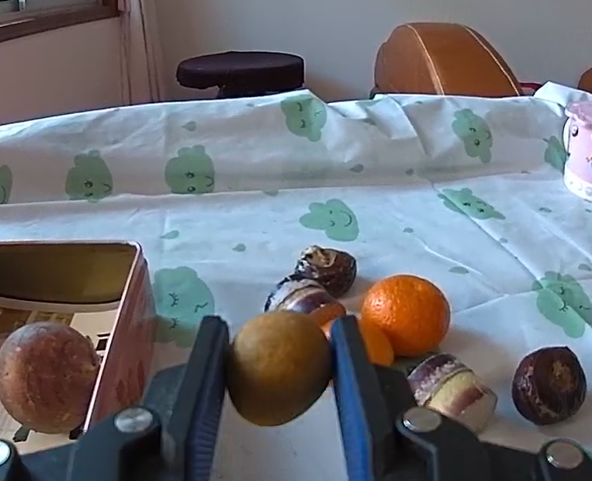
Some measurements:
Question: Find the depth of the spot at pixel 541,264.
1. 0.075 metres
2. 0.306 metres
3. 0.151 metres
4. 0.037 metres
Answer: 2

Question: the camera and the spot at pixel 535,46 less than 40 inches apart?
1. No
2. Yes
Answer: 1

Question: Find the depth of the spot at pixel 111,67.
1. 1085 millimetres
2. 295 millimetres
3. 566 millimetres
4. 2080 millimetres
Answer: 4

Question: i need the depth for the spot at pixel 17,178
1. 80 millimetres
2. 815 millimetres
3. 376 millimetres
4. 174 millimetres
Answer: 3

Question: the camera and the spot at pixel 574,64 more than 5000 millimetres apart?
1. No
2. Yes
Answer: 1

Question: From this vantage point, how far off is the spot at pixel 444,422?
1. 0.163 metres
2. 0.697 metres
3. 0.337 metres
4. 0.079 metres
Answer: 4

